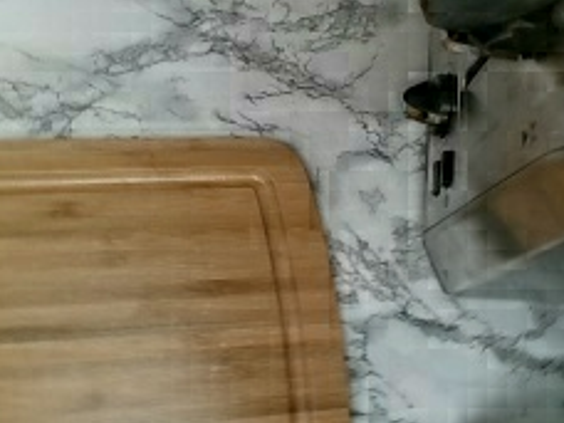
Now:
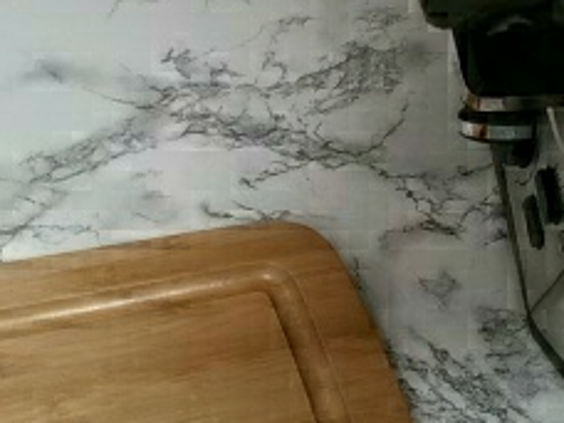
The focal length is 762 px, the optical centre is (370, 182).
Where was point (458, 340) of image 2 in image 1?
[376, 236]
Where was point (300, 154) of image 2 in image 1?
[291, 82]
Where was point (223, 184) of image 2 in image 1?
[233, 97]
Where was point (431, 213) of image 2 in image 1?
[377, 144]
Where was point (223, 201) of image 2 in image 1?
[231, 110]
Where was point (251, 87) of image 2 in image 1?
[261, 21]
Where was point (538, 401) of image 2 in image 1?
[419, 284]
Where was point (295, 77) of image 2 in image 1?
[296, 18]
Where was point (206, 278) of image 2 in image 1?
[214, 172]
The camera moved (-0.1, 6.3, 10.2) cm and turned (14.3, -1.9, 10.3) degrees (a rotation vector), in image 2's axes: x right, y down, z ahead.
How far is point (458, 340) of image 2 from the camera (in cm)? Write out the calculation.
Same point in image 1: (376, 236)
Lens distortion: small
With the camera's turn undone = (376, 236) rotated by (-14.3, 1.9, -10.3) degrees = (430, 429)
Parallax in y = 429 - 340 = 89 px
Pixels from centre = 429 - 182 = 247 px
Depth = (focal length · move down - pixels from centre · move ahead) / parallax = (762 · 6.3 - 247 · 10.2) / 89 = (4800.6 - 2519.4) / 89 = 2281.2 / 89 = 25.6 cm
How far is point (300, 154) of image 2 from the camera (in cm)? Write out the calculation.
Same point in image 1: (291, 82)
Lens distortion: small
With the camera's turn undone = (291, 82) rotated by (-14.3, 1.9, -10.3) degrees = (317, 286)
Parallax in y = 286 - 154 = 132 px
Pixels from centre = 286 - 182 = 104 px
Depth = (focal length · move down - pixels from centre · move ahead) / parallax = (762 · 6.3 - 104 · 10.2) / 132 = (4800.6 - 1060.8) / 132 = 3739.8 / 132 = 28.3 cm
